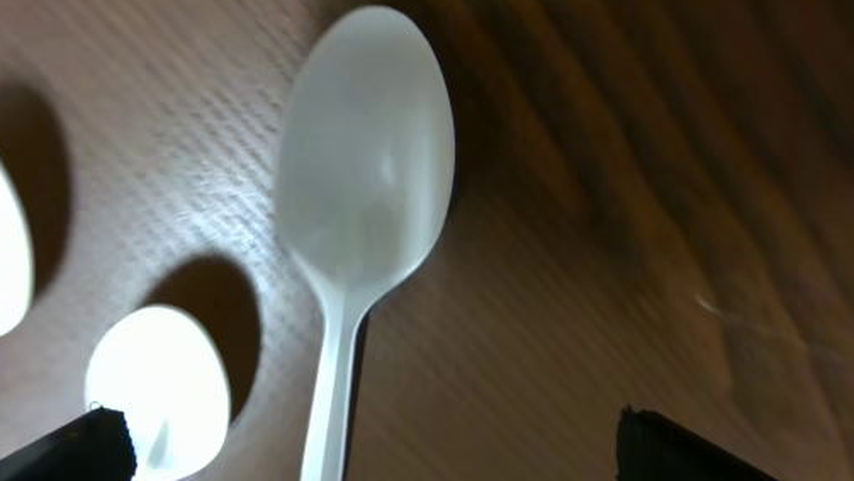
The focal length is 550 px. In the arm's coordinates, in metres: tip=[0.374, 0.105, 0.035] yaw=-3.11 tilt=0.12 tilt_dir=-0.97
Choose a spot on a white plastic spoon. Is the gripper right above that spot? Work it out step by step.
White plastic spoon: pixel (157, 379)
Spot straight below the gripper: (374, 316)
Error right in the image ≈ -0.058 m
Error up in the image ≈ -0.021 m
Image right, in the arm's axes = (cos(yaw), sin(yaw)) = (cos(-3.11), sin(-3.11)) = (-1.000, -0.032)
Image up, in the arm's axes = (-sin(yaw), cos(yaw)) = (0.032, -1.000)
Move = error right · image right + error up · image up = -0.058 · (-1.000, -0.032) + (-0.021) · (0.032, -1.000) = (0.057, 0.023) m
Target = tip + move = (0.374, 0.105) + (0.057, 0.023) = (0.431, 0.128) m
Distance to move = √(0.057² + 0.023²) = 0.061 m
Lined up (within 0.02 m)? 0.061 ≥ 0.02, so no
